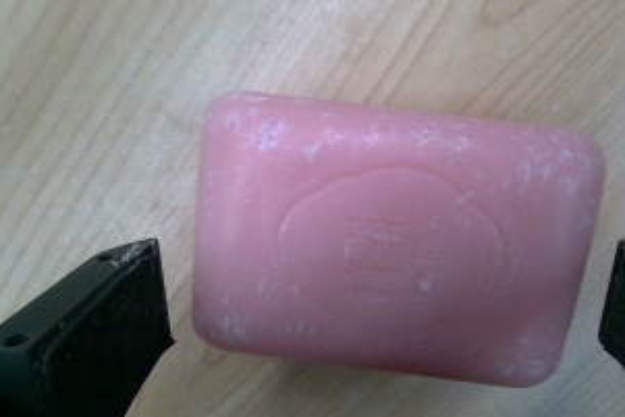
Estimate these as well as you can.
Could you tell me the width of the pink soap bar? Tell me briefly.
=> 4.9 centimetres, roughly.
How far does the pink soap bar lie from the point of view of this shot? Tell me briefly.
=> Approximately 8.2 centimetres.
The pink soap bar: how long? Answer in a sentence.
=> I'd guess 7.3 centimetres.
